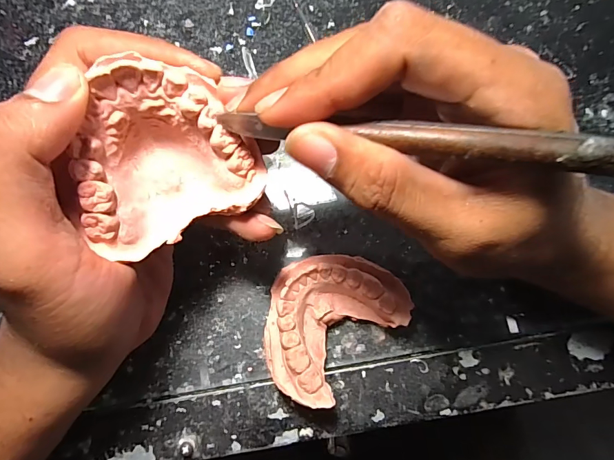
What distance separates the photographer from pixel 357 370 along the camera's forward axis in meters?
0.210

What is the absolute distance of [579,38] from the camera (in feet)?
0.830

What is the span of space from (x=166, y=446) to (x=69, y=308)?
0.122 meters

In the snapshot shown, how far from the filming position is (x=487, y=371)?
20.9cm

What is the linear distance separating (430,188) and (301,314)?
0.106 m

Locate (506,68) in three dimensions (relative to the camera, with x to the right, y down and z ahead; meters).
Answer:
(0.054, -0.044, 0.106)

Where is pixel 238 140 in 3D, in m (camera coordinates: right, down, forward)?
(-0.026, -0.034, 0.148)

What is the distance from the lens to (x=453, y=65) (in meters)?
0.104

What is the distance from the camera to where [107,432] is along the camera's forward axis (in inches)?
8.08

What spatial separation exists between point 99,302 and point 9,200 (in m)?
0.040

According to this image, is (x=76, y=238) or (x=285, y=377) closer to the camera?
(x=76, y=238)

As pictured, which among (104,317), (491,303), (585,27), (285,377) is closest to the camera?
(104,317)

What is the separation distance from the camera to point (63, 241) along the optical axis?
11.6cm

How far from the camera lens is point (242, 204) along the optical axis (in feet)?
0.498

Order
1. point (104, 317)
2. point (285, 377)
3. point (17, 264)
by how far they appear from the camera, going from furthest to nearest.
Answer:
point (285, 377)
point (104, 317)
point (17, 264)

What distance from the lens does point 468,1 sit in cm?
26.1

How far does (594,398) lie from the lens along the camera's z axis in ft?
2.921

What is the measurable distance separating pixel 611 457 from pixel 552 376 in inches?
38.95

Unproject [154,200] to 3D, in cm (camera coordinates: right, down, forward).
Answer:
(-6.1, -1.2, 15.6)

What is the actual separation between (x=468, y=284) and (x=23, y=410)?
0.697ft

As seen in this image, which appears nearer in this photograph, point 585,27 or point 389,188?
point 389,188

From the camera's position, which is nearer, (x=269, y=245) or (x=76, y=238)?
(x=76, y=238)

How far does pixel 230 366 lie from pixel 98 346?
0.296 ft
